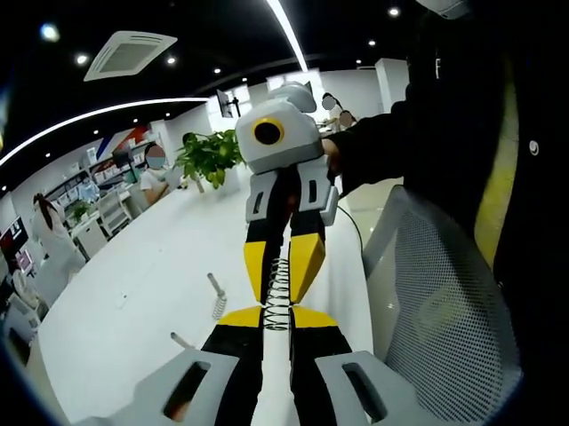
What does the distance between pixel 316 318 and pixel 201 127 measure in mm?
6648

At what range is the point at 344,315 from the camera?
0.259 m

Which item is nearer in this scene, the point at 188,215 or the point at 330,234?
the point at 330,234

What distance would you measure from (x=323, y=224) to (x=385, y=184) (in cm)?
291.6

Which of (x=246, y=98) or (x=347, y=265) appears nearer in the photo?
(x=347, y=265)

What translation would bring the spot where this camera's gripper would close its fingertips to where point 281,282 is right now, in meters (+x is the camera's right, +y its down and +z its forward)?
(-0.003, -0.014, 0.015)

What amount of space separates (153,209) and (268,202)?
3.849 ft

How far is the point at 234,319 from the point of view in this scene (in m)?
0.084

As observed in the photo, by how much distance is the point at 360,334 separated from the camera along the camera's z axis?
223 millimetres

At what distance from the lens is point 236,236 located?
528 millimetres

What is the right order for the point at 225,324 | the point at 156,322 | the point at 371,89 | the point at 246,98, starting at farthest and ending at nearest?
the point at 246,98, the point at 371,89, the point at 156,322, the point at 225,324

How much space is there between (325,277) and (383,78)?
491.4 cm

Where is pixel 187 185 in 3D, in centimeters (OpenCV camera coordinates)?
(-69.3, -26.4, 126.7)

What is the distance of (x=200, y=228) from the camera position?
0.622m

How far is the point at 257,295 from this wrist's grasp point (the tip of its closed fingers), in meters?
0.022

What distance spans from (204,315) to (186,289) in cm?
10.0

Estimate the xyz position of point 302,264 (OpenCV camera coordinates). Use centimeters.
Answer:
(1.5, 2.8, 12.1)

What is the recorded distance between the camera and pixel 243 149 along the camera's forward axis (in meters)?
0.170

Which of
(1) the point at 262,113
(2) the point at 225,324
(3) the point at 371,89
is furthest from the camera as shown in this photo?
(3) the point at 371,89

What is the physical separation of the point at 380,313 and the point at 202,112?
6.746 metres

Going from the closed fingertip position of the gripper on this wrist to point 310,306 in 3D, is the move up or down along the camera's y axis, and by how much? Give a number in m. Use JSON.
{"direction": "down", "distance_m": 0.084}

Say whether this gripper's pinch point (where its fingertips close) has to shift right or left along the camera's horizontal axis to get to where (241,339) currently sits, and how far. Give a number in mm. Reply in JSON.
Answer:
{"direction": "left", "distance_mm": 20}

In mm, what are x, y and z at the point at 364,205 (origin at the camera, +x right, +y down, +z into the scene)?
(1036, -193, 2135)

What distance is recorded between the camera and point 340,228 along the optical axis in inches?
18.23

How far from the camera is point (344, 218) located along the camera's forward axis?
0.499 metres

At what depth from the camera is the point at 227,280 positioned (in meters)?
0.381

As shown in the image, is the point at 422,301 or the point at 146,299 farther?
the point at 146,299
